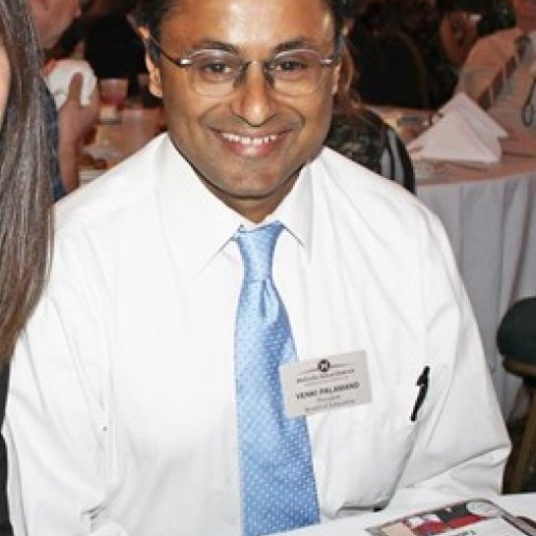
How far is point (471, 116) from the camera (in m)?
4.754
